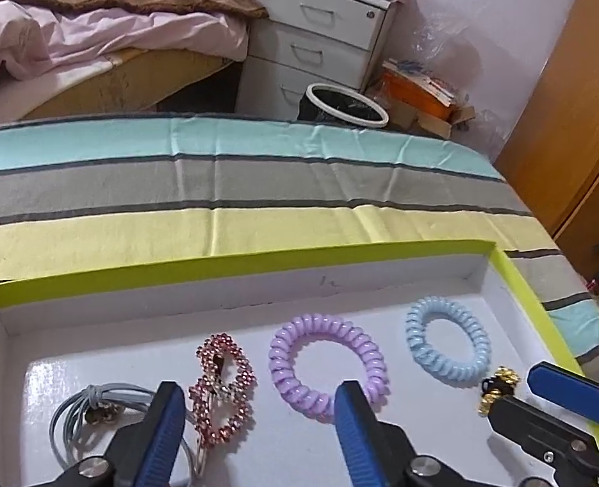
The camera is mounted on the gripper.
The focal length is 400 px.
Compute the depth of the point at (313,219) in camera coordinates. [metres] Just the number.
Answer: 0.248
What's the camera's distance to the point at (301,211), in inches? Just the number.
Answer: 9.9
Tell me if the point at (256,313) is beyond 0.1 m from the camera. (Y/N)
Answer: Y
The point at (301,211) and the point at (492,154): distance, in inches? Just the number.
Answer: 62.2
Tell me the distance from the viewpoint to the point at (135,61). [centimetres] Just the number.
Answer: 75.4
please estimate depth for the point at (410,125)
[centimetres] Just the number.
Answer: 136.5
